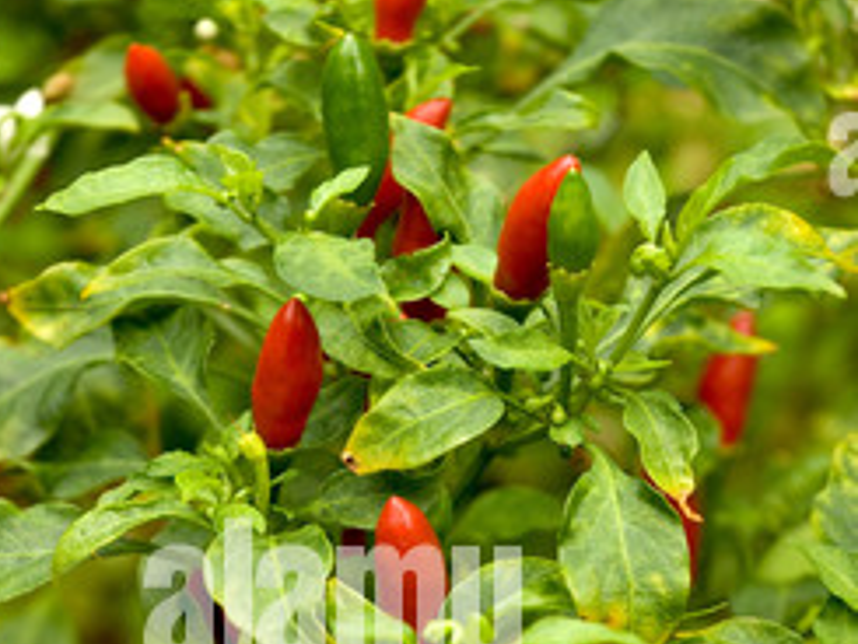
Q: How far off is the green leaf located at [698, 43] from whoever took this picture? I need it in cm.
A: 60.7
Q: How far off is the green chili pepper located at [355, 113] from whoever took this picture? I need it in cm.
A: 51.1
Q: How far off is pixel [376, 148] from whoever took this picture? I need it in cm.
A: 51.8
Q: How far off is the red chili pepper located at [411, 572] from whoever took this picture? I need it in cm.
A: 48.2
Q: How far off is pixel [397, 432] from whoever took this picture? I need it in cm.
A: 49.7
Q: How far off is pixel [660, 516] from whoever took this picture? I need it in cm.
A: 50.7
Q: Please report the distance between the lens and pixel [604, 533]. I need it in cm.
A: 50.0
